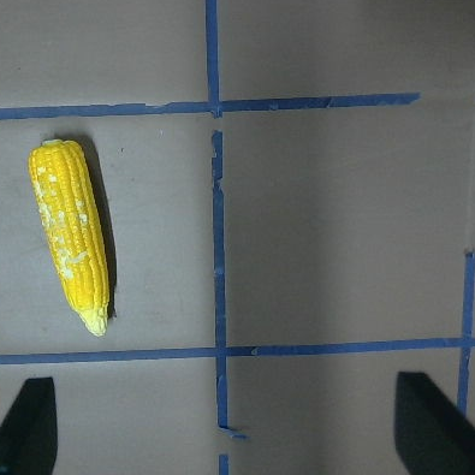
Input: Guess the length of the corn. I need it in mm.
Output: 182 millimeters
